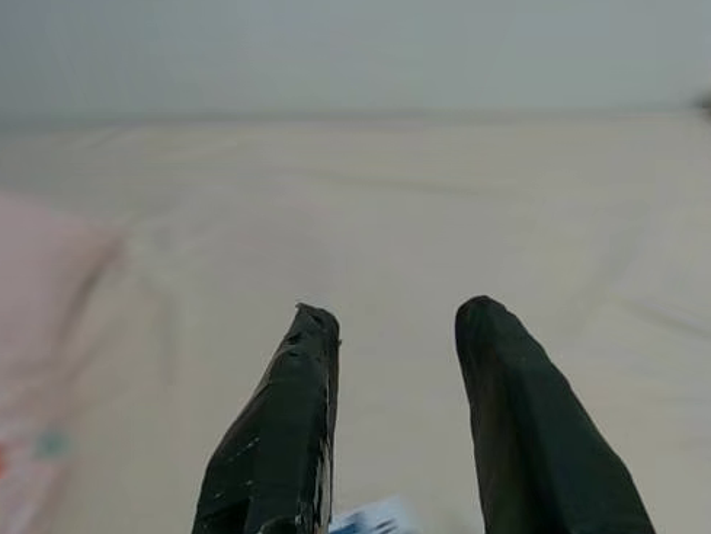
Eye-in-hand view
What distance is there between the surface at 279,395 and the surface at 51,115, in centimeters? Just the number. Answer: 89.8
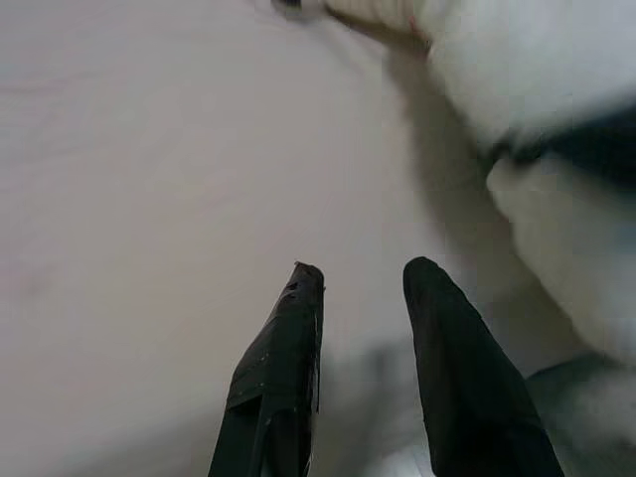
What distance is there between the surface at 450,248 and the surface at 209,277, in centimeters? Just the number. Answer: 15.1
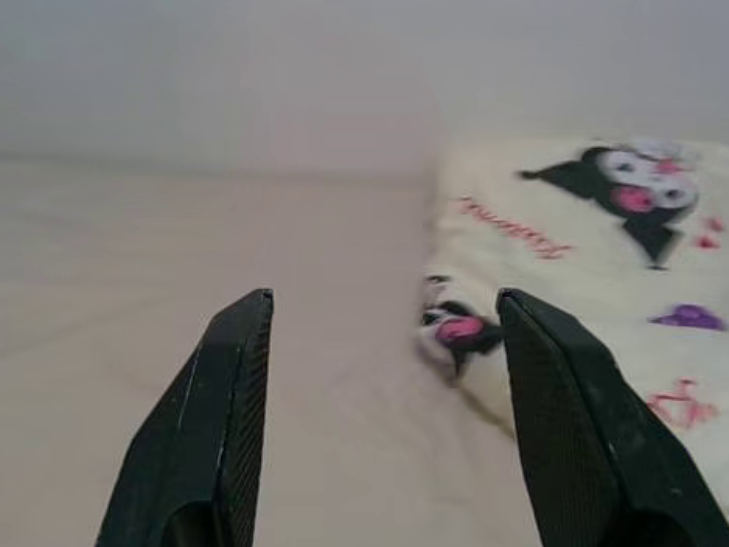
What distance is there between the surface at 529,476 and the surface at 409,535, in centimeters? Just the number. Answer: 43.0
